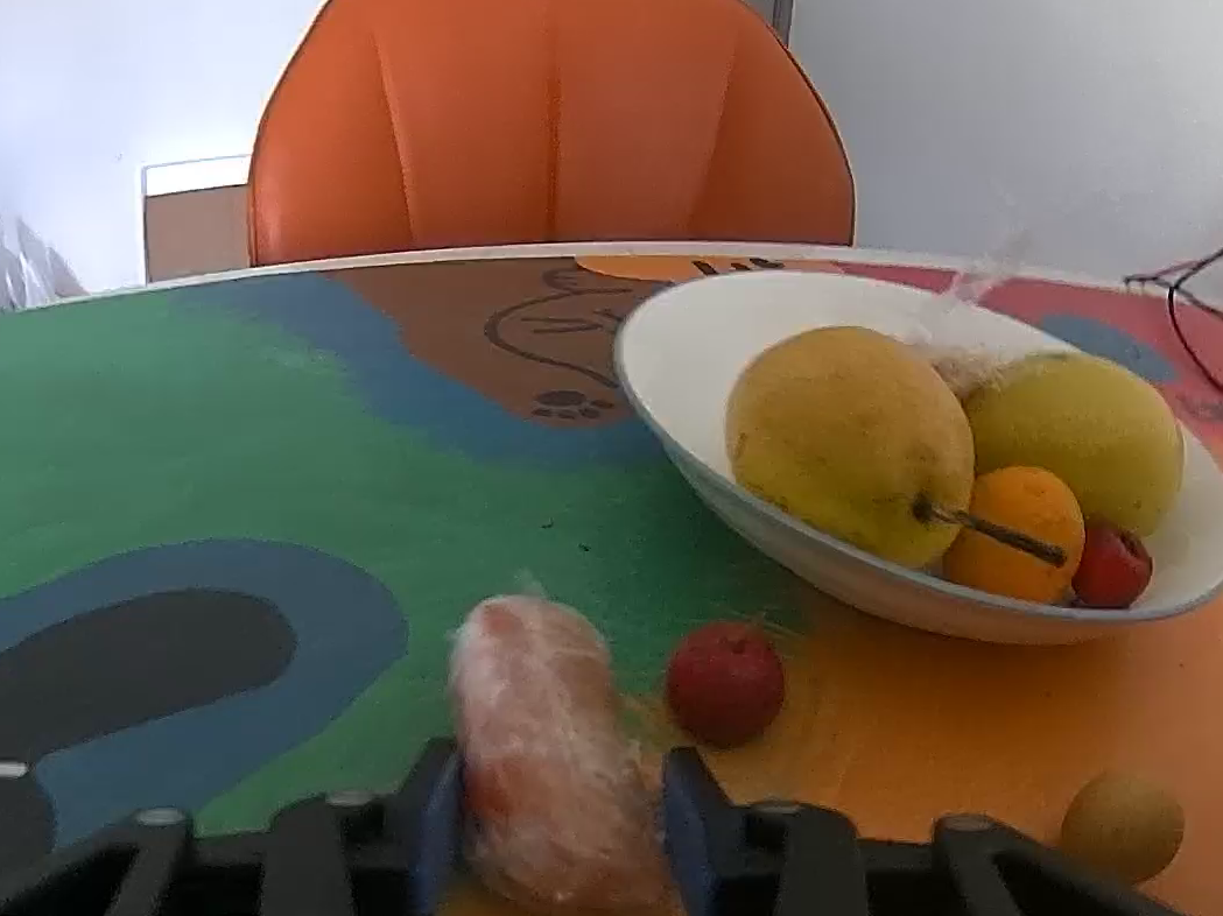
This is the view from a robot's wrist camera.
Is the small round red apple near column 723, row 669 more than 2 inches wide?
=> no
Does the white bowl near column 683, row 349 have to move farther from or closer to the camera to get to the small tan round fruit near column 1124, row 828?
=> closer
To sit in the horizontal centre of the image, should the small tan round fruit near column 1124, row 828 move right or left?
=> left
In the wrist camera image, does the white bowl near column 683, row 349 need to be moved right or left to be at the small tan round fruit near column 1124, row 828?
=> right
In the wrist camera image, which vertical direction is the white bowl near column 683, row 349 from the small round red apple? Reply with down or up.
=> up
